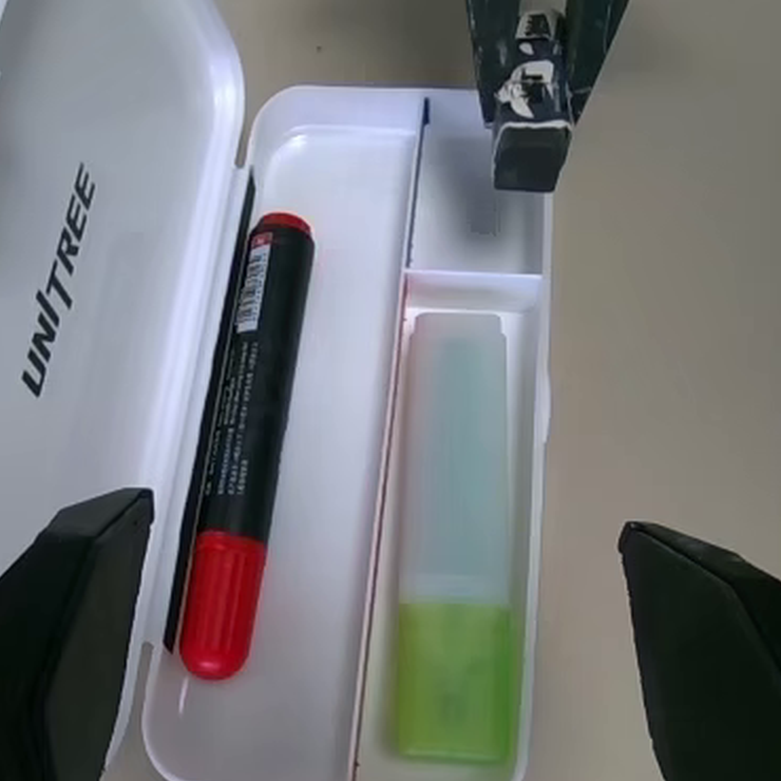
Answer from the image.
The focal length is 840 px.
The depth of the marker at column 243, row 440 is 21 centimeters.
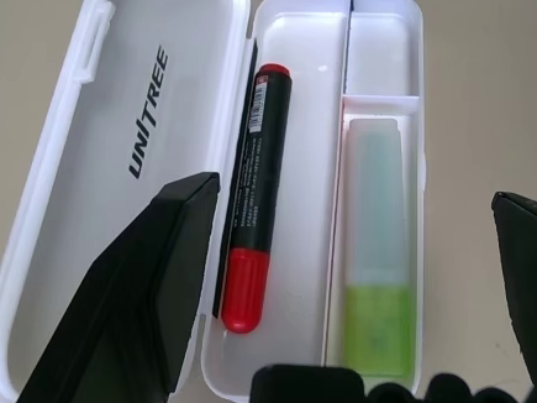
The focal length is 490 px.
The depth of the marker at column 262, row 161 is 22 centimeters.
